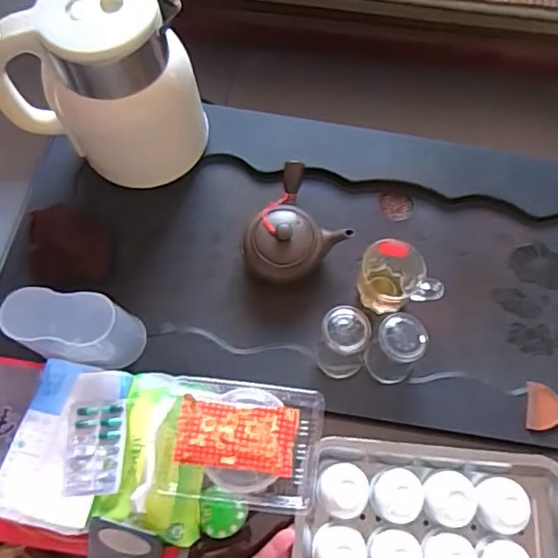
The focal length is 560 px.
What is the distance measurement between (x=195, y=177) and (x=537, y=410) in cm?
48.5

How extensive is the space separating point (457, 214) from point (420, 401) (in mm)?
237

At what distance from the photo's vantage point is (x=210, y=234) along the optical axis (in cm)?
69.2

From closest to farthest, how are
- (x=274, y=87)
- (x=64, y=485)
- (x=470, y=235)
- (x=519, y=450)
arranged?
(x=64, y=485) → (x=519, y=450) → (x=470, y=235) → (x=274, y=87)

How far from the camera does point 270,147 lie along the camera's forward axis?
2.331 feet

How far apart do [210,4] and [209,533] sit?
915 millimetres

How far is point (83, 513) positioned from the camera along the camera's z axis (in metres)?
0.538

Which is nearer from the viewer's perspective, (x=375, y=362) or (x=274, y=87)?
(x=375, y=362)

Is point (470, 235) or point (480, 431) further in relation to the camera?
point (470, 235)

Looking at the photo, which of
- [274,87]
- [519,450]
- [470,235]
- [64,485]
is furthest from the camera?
[274,87]

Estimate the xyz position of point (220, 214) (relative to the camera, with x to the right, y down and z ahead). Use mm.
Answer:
(-71, -84, 699)

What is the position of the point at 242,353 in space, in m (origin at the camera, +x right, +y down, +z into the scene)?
(-0.038, 0.079, 0.650)

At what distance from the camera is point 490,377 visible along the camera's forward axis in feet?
2.089

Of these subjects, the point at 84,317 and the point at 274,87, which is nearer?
the point at 84,317

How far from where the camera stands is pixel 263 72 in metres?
1.279

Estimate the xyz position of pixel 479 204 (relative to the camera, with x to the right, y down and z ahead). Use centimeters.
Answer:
(26.0, -9.7, 69.3)

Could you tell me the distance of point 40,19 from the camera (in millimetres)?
493

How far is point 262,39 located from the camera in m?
1.150

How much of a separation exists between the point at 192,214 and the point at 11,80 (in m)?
0.244

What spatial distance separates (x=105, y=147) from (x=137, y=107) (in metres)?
0.087

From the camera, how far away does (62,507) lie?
0.540 metres

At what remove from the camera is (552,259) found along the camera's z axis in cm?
67.8

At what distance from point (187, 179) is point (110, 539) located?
394 mm
